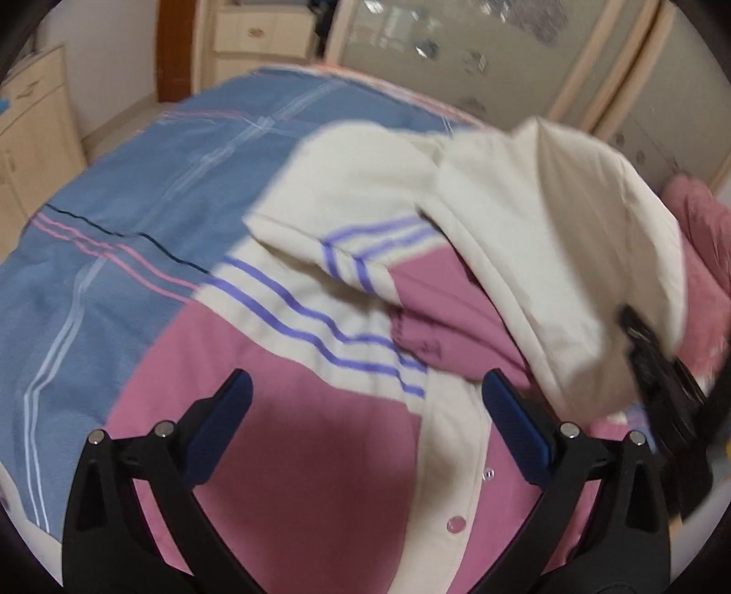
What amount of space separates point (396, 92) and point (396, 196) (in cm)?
68.3

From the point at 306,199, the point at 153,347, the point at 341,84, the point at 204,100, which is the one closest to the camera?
the point at 153,347

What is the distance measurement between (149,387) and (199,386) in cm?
3.8

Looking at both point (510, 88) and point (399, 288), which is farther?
point (510, 88)

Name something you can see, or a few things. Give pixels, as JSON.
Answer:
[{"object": "blue bedcover", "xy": [128, 192]}]

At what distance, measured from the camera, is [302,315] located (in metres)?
0.192

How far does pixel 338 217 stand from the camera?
0.684 feet

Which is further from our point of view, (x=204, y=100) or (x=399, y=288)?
(x=204, y=100)

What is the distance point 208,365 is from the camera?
147 mm

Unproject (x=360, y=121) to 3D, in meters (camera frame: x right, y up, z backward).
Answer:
(-0.010, 0.320, -0.459)

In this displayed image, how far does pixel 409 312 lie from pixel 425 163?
0.160 meters

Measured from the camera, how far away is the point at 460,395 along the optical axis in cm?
21.2

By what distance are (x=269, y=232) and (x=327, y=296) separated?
63 millimetres

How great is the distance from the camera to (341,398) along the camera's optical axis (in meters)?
0.172

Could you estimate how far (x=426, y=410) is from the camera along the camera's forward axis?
19.7 centimetres

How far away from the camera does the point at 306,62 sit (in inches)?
29.76

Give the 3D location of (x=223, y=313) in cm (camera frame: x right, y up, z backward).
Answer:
(-9.0, -1.4, -16.1)

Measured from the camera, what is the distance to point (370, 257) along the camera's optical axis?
0.190 metres
